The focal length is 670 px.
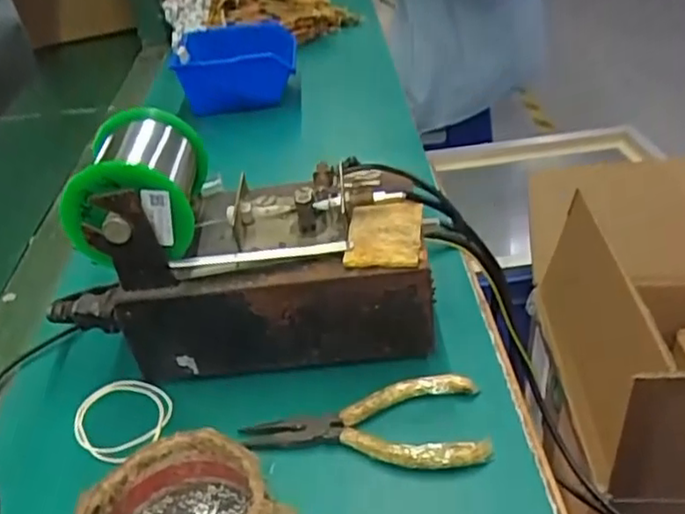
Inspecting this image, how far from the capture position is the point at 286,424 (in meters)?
0.365

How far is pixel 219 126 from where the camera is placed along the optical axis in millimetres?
760

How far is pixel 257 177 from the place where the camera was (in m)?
0.821

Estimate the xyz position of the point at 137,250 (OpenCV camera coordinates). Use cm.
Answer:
(-11.0, -0.4, 35.8)

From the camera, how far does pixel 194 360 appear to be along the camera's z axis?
15.58 inches

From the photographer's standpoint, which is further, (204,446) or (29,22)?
(29,22)

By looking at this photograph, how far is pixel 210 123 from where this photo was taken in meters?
0.758

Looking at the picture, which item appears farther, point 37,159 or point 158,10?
point 158,10

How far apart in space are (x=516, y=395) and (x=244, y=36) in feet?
1.836

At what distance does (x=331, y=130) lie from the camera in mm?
704

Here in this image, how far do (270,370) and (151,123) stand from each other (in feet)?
0.548

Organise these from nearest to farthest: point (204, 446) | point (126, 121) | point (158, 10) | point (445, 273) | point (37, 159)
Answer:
point (204, 446), point (126, 121), point (445, 273), point (37, 159), point (158, 10)

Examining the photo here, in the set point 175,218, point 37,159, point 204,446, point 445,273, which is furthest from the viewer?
point 37,159

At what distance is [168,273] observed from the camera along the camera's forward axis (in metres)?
0.371

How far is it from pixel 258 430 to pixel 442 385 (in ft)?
0.347

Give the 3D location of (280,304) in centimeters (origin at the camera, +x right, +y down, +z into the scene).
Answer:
(-3.5, 2.7, 37.6)

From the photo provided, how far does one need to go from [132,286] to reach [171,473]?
0.344ft

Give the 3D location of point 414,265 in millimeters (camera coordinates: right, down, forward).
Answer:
(40, 5, 366)

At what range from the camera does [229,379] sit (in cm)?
40.7

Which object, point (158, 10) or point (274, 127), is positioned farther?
point (158, 10)

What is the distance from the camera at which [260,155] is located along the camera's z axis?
0.785 meters

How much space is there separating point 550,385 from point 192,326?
1.769 feet

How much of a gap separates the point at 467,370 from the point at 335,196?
0.469ft
